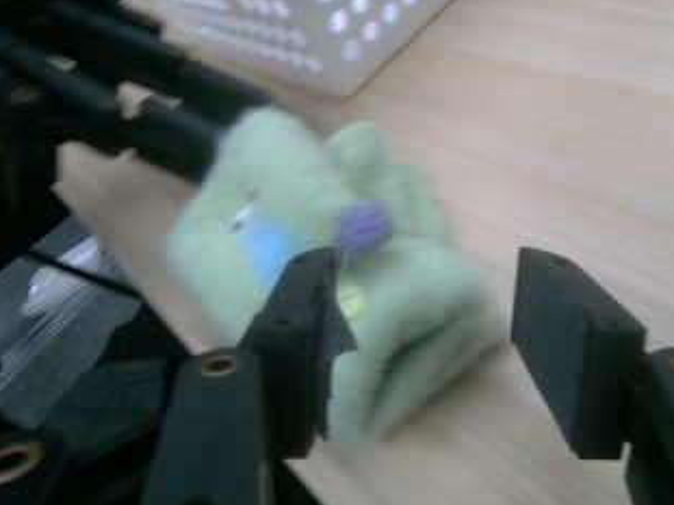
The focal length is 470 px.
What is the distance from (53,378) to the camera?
1.211 m

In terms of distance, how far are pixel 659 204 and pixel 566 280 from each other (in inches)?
3.76

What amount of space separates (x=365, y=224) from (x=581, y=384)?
7.9 centimetres

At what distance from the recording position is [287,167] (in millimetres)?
152

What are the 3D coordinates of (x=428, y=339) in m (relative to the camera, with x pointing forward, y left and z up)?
(0.137, -0.027, -0.025)

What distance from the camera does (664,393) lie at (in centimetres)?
5.8

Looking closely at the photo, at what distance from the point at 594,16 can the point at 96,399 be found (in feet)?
1.166

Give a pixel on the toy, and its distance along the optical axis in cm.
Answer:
(293,198), 14.7 cm

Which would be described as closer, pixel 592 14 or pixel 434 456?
pixel 434 456

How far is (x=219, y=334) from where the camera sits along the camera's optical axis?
198 mm

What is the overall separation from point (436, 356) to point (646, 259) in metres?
0.074

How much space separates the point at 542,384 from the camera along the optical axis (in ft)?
0.278

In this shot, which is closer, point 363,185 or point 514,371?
point 514,371

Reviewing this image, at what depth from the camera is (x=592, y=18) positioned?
0.678 ft

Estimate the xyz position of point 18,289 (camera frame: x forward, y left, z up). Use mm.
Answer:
(1479, 934, -109)

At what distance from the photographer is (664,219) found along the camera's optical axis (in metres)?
0.143

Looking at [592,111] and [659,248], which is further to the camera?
[592,111]

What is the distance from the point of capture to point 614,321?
0.220 feet
